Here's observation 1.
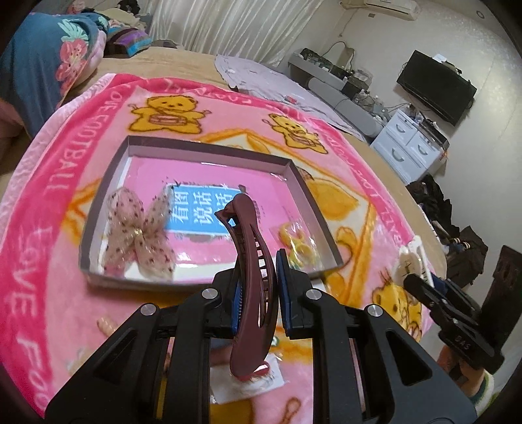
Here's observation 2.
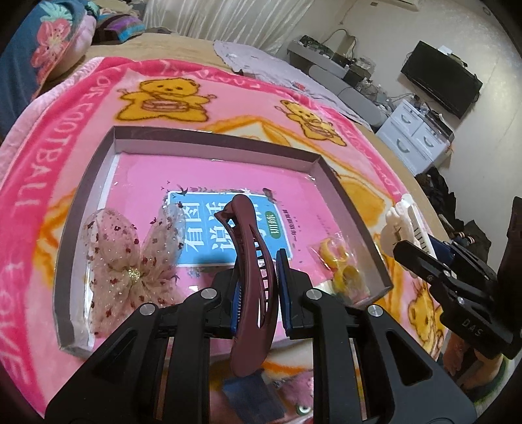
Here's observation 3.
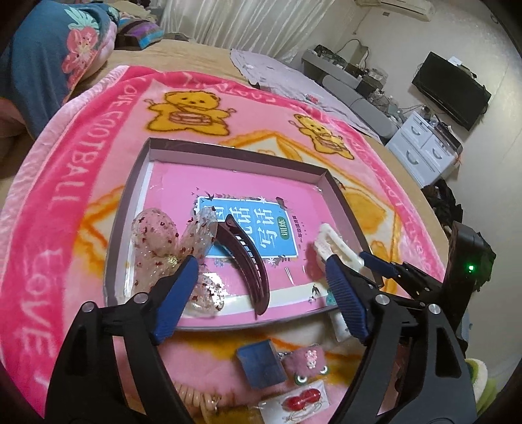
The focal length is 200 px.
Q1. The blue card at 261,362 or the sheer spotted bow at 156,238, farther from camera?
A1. The sheer spotted bow.

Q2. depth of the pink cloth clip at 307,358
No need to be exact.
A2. 136 millimetres.

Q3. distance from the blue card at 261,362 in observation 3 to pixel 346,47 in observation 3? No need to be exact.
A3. 3396 millimetres.

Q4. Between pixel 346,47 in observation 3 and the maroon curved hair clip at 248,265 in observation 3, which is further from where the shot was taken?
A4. Pixel 346,47 in observation 3.

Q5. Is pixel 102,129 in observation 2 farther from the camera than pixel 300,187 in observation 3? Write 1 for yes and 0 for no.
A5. 0

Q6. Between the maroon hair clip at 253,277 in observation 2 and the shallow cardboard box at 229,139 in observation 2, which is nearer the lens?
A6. The maroon hair clip.

